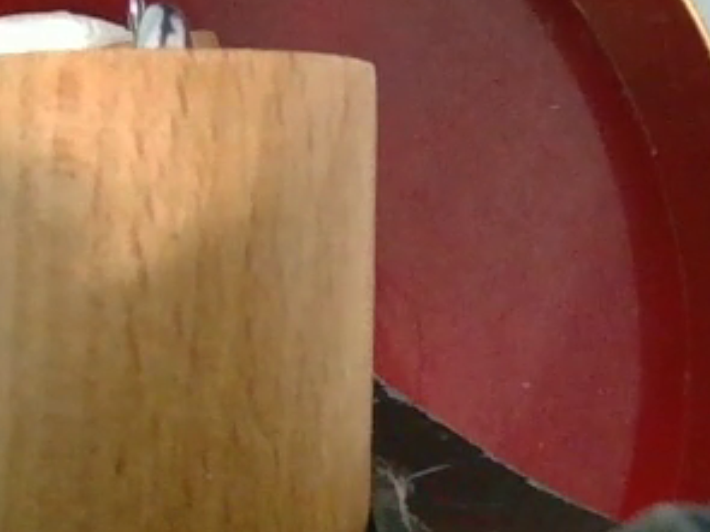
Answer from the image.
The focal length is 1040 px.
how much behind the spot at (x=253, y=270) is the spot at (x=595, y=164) 22.6 centimetres
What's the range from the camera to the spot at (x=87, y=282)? 7.0 centimetres
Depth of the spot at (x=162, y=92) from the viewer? 7.0 centimetres
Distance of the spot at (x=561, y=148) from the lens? 29.3 centimetres
